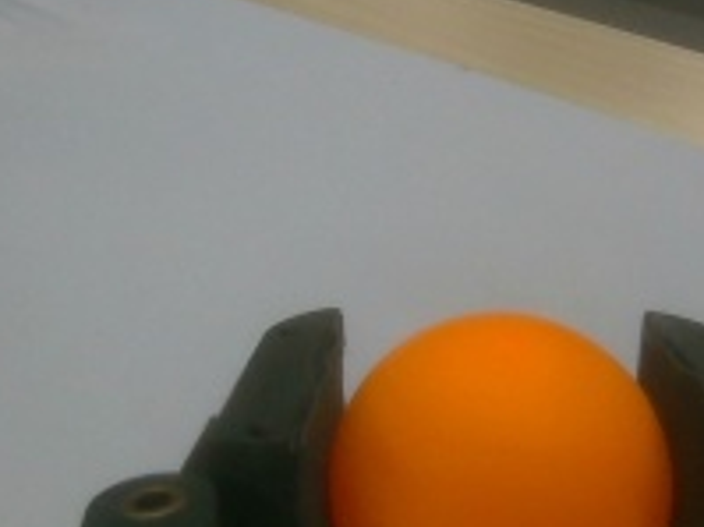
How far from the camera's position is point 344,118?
29.4cm

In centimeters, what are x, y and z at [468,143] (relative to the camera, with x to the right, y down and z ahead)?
(4.2, -4.3, 27.8)

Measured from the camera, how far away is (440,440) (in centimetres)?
7.3

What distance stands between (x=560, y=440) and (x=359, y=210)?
0.19 m

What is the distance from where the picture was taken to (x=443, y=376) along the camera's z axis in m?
0.08

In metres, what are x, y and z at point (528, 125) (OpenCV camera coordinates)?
(0.065, -0.051, 0.283)

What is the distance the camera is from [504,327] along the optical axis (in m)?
0.08

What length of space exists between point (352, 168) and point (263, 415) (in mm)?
204

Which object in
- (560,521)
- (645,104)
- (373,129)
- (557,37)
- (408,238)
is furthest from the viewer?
(557,37)

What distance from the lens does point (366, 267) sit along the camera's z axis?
0.783 feet

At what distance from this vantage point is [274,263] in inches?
9.59

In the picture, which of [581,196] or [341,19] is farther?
[341,19]

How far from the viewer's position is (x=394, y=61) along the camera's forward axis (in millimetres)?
319

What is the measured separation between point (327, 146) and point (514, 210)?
74 millimetres

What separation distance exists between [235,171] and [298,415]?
0.689 ft

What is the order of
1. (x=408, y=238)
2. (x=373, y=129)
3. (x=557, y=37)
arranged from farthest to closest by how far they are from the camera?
1. (x=557, y=37)
2. (x=373, y=129)
3. (x=408, y=238)

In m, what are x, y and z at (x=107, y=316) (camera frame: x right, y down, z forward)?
(-0.071, 0.016, 0.233)

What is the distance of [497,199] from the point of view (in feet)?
0.84

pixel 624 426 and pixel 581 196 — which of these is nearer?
pixel 624 426

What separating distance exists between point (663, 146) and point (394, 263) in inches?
4.33

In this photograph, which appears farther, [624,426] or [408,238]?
[408,238]

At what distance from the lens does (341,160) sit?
27.7 cm

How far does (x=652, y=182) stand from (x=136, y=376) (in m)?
0.18
